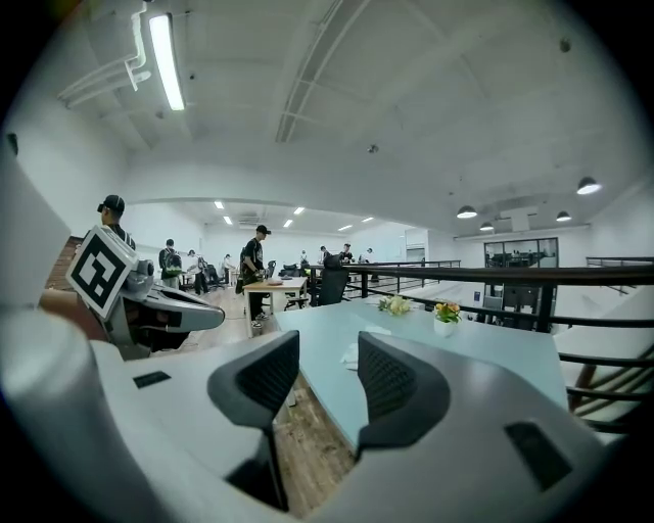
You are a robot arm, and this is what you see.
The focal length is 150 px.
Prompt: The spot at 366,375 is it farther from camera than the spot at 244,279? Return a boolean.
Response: False

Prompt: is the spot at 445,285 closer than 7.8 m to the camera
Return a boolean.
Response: True

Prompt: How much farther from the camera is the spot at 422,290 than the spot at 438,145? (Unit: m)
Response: 1.78 m.

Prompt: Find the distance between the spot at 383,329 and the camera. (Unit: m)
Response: 0.64 m.

